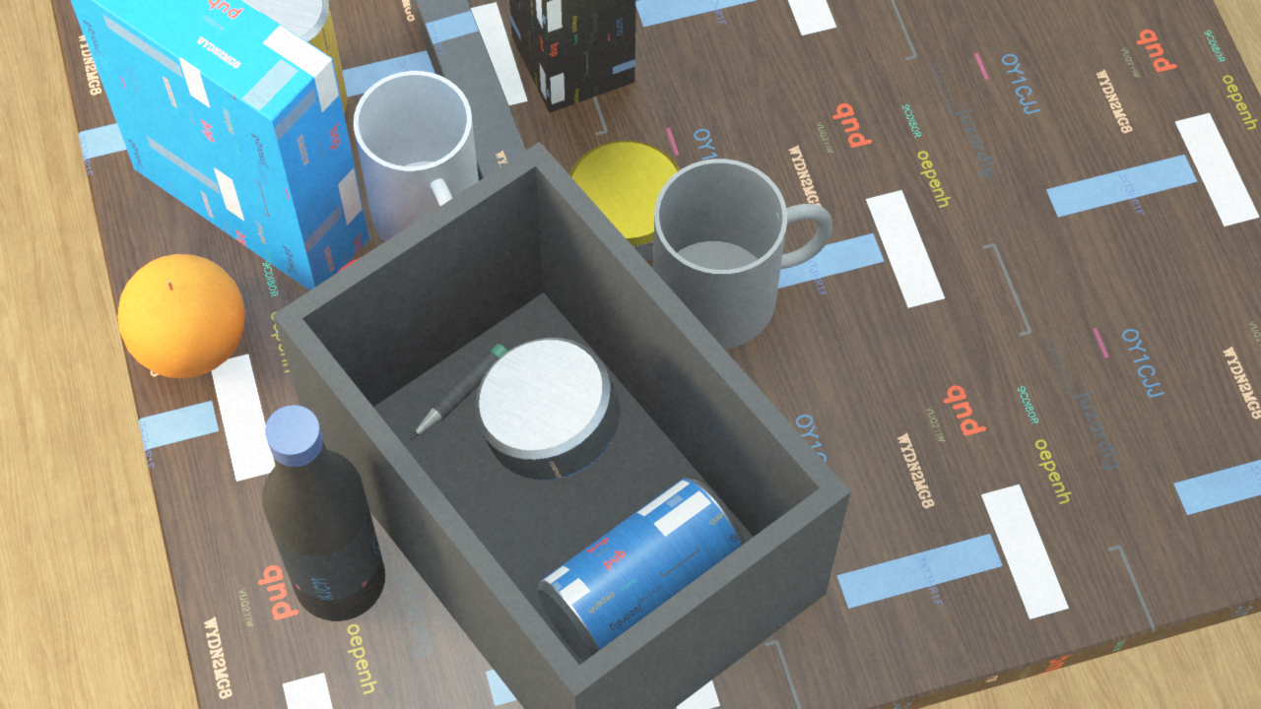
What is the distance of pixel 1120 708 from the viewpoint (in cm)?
233.8

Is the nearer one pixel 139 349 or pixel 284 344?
pixel 284 344

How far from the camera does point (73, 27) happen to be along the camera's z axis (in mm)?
1611

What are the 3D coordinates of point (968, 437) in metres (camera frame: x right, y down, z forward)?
(0.227, 0.056, 1.467)

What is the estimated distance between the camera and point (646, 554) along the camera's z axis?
135.5 cm

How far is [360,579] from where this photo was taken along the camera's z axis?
1.36 meters

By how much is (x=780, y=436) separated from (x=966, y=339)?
10.57 inches

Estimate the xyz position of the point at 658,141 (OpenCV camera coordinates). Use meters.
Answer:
(0.020, -0.153, 1.570)

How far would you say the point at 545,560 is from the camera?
1.42 metres

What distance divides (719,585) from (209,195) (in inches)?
19.14

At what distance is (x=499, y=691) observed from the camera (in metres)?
1.39

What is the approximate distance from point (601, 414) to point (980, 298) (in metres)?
0.34

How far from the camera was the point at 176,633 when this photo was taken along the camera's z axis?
93.28 inches

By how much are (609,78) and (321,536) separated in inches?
17.81

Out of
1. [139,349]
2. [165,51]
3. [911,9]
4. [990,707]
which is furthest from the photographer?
[990,707]

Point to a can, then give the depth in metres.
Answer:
[638, 566], 1.352 metres

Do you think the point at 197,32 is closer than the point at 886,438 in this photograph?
Yes

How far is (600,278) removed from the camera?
1.38 metres
